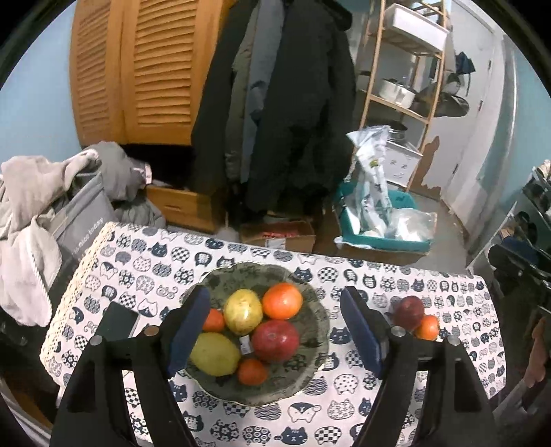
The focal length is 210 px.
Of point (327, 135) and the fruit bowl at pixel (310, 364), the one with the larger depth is point (327, 135).
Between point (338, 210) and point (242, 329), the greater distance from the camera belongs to point (338, 210).
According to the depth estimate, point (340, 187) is six hundred ninety-six millimetres from the camera.
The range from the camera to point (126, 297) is three hundred thirty millimetres.
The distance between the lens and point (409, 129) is eight hundred forty-seven millimetres.
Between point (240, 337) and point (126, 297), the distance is two hundred forty millimetres.
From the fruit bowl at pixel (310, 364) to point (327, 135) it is five hundred sixty-five millimetres.
